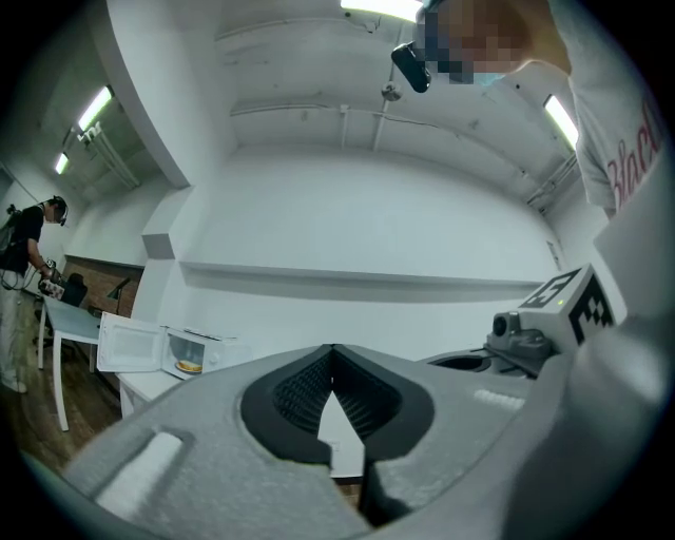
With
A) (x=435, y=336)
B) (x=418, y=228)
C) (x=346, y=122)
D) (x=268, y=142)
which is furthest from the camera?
(x=268, y=142)

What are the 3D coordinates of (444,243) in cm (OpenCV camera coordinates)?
(88.8, -20.7, 114.9)

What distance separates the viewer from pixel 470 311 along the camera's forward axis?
3.452 ft

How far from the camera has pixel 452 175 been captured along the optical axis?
5.324 feet

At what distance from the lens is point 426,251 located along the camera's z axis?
1100 mm

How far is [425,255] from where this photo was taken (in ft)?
3.553

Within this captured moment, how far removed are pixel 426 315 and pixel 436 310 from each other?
9.7 cm

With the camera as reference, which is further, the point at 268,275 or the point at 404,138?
the point at 404,138

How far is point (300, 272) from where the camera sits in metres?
1.034

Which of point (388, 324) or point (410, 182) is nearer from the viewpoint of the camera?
point (388, 324)

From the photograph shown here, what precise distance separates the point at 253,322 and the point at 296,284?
0.397 m

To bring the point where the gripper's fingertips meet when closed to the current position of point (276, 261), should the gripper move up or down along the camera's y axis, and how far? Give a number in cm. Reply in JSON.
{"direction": "up", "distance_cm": 10.0}

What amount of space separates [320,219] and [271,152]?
1234 millimetres

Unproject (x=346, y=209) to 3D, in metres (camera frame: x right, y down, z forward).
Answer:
(0.082, -0.465, 1.206)

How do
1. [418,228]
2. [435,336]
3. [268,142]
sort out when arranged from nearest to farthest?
1. [435,336]
2. [418,228]
3. [268,142]

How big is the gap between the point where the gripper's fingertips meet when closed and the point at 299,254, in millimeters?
952

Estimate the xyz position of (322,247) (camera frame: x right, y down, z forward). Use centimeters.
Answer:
(-9.2, -14.0, 105.1)

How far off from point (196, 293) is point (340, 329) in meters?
1.151

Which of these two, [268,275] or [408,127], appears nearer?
[268,275]

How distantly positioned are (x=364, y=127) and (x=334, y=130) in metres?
0.338

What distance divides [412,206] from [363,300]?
37.27 inches

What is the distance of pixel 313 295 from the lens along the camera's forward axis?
1068mm

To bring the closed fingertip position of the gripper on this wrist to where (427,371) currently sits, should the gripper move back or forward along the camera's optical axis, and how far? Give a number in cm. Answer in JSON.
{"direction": "back", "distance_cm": 5.4}

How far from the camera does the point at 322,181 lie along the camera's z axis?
133.2 centimetres

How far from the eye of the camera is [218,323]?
3.122 feet

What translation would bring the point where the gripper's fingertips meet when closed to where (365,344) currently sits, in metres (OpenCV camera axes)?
(0.180, 0.435, 0.843)

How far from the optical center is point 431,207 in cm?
131.1
